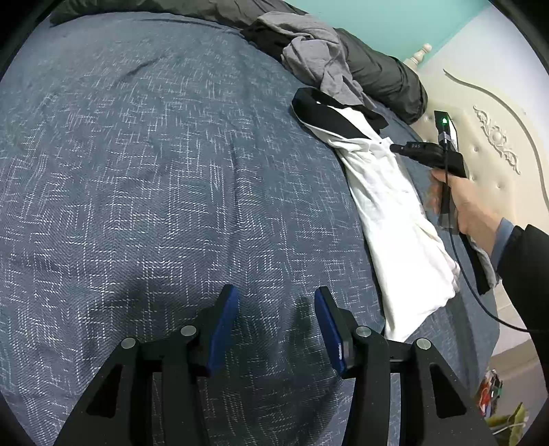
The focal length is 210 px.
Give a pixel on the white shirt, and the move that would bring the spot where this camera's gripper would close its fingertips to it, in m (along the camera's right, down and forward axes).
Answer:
(395, 213), offset (0.139, -0.062, 0.093)

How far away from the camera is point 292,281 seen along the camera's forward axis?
149mm

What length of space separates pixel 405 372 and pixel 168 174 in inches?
6.75

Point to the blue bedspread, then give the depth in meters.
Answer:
[154,172], 0.123 meters

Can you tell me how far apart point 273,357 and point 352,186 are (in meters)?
0.20

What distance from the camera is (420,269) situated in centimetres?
22.4

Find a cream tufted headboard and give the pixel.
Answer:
(498, 144)

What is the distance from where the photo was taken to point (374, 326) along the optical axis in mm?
172

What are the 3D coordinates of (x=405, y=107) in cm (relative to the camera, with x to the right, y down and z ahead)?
(62.0, -62.5, 75.3)

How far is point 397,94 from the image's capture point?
0.71m

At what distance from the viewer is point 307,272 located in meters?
0.16

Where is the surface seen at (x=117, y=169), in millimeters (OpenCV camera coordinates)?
(-105, -44, 106)

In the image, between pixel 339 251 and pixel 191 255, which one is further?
pixel 339 251

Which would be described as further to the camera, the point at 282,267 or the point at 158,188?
the point at 282,267

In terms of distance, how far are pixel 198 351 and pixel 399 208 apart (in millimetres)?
255

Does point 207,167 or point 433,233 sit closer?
point 207,167

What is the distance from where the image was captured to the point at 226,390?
3.76 inches

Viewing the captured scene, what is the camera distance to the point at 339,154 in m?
0.25

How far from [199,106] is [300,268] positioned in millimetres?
179

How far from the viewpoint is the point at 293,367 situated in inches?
4.79
